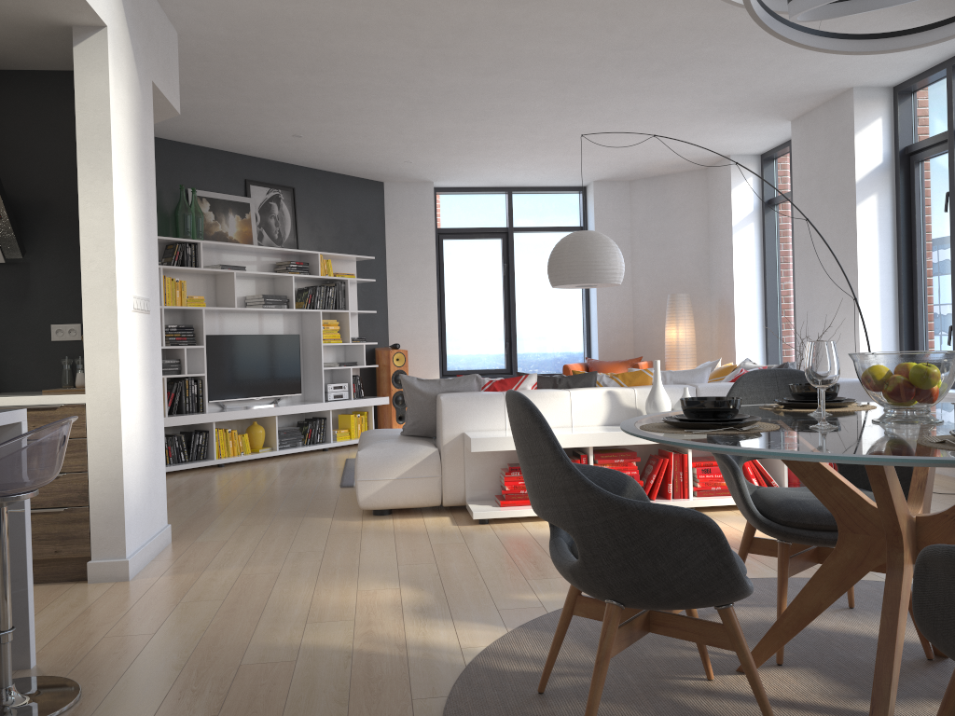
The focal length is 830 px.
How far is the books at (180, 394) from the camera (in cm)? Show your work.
Edge pixels: (179, 378), (179, 414)
Physical span ≈ 32.1 cm
Span in pixels = 414 − 378 = 36 px
Depth = focal length × physical span ÷ span in pixels = 830 × 32.1 ÷ 36 = 740.1 cm
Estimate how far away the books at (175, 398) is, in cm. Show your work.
Edge pixels: (175, 381), (175, 415)
Physical span ≈ 30.3 cm
Span in pixels = 415 − 381 = 34 px
Depth = focal length × physical span ÷ span in pixels = 830 × 30.3 ÷ 34 = 739.7 cm
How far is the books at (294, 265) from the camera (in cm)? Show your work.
Edge pixels: (276, 265), (308, 265)
Physical span ≈ 32.5 cm
Span in pixels = 308 − 276 = 32 px
Depth = focal length × physical span ÷ span in pixels = 830 × 32.5 ÷ 32 = 843.0 cm
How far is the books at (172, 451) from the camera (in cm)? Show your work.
Edge pixels: (173, 434), (172, 464)
Physical span ≈ 26.8 cm
Span in pixels = √((173 − 172)² + (464 − 434)²) = 30 px
Depth = focal length × physical span ÷ span in pixels = 830 × 26.8 ÷ 30 = 741.5 cm
